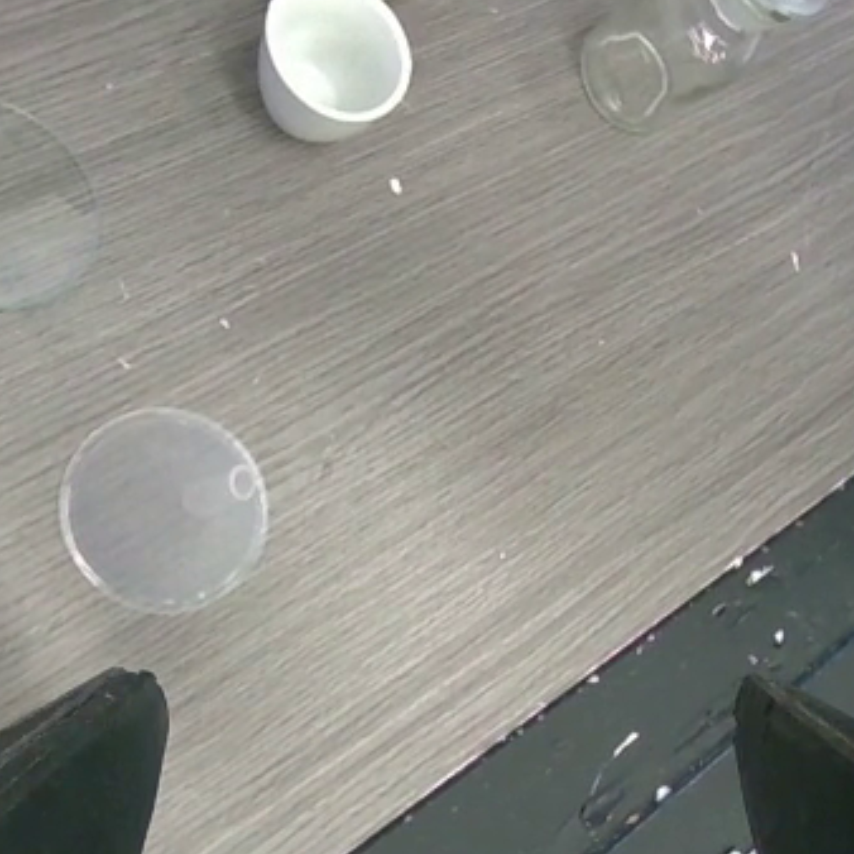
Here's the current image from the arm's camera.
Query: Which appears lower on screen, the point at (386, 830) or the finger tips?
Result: The point at (386, 830)
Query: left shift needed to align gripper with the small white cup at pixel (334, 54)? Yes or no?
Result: Yes
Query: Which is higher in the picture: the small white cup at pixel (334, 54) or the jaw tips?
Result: The small white cup at pixel (334, 54)
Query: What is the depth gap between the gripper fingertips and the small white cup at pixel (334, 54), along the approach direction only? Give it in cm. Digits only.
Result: 24.7
